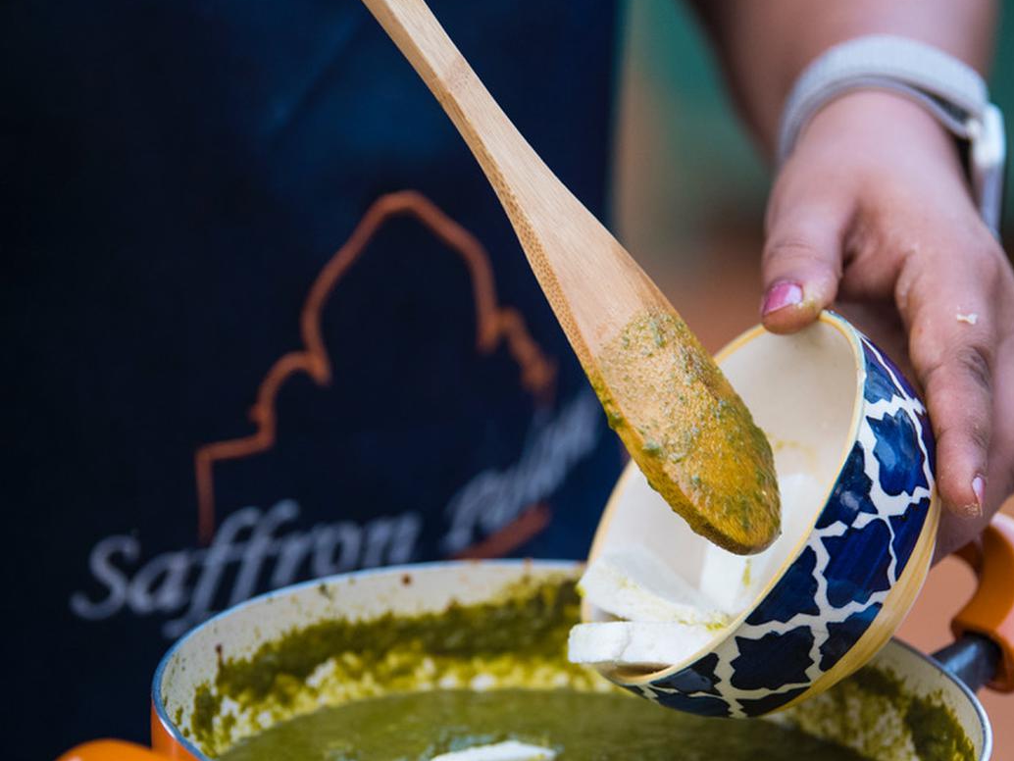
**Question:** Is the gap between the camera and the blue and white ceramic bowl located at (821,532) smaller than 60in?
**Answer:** Yes.

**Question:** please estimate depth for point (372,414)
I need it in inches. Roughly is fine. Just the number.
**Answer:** 43

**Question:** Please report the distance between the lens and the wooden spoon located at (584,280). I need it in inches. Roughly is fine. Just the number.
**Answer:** 33

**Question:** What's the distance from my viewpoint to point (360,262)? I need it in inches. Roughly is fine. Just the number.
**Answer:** 42

